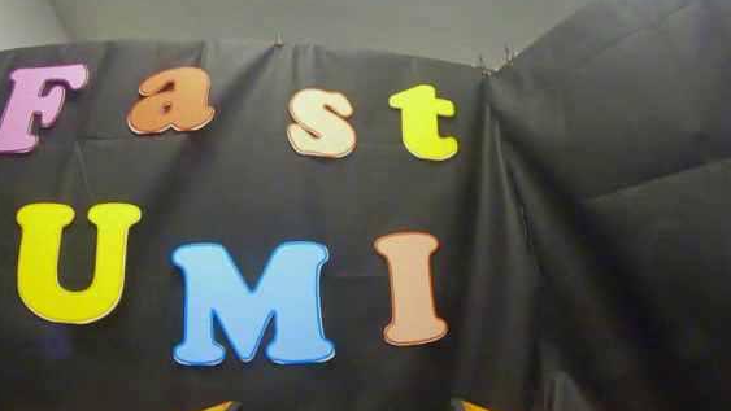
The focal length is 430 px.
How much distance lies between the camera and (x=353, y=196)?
1.084 metres

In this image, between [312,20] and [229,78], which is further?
[312,20]

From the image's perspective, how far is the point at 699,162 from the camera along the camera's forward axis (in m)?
0.616

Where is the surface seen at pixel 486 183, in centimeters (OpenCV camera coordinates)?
(35.5, -7.6, 118.7)

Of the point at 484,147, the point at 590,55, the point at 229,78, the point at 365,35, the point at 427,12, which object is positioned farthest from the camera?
the point at 365,35

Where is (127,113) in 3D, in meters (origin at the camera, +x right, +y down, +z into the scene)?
(-0.655, -0.304, 0.996)

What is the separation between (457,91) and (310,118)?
546 mm

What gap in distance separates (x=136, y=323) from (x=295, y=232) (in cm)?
45.5

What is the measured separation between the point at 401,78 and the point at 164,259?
970mm

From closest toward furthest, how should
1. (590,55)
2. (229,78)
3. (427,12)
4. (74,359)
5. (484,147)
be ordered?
(74,359), (590,55), (229,78), (484,147), (427,12)

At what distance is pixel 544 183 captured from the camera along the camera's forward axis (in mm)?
1059

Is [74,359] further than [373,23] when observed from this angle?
No

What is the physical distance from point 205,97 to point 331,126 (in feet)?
1.222

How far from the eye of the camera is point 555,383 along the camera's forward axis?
0.871 meters

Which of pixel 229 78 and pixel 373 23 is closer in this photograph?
pixel 229 78

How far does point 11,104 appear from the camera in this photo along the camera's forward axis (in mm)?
876

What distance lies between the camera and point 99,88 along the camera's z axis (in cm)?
99.9

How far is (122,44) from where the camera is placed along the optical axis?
109.0cm

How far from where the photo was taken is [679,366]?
571 millimetres

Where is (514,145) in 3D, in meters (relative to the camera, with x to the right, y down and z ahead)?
(0.457, -0.211, 1.206)

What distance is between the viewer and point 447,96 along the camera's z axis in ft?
4.413

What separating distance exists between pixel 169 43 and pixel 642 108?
1.351m

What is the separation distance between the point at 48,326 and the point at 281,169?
0.745 metres
